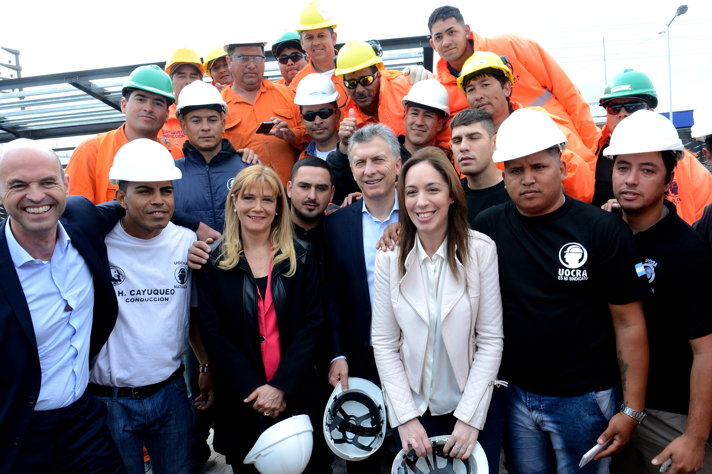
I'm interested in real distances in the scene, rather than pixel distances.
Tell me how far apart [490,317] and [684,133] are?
19.5 m

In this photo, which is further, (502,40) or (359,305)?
(502,40)

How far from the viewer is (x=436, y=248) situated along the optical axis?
2.54 meters

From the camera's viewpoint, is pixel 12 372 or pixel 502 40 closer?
pixel 12 372

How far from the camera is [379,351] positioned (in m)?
2.56

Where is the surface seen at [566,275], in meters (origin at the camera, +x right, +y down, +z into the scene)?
(1.07, 0.20, 2.30)

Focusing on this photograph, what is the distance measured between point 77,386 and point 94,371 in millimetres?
267

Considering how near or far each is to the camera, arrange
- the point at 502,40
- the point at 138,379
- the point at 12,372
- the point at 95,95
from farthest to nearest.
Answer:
the point at 95,95, the point at 502,40, the point at 138,379, the point at 12,372

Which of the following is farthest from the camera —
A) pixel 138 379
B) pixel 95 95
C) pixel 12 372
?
pixel 95 95

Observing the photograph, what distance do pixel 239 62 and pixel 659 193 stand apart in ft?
13.3

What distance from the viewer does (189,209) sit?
12.4 feet

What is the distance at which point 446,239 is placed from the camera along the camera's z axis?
98.8 inches

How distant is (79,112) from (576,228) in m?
9.51

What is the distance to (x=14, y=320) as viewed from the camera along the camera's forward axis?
2.20m

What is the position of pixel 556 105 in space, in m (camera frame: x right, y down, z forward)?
(1.94, -1.27, 4.36)

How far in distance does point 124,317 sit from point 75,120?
835 cm

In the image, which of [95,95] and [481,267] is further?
[95,95]

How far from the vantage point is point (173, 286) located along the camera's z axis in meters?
2.84

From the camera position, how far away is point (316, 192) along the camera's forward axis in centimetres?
354

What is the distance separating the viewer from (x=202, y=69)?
5379 mm

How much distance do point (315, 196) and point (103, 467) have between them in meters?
2.18

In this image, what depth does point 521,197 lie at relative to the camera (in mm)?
2418

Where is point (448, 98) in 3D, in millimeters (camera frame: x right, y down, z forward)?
(841, -1261, 4102)
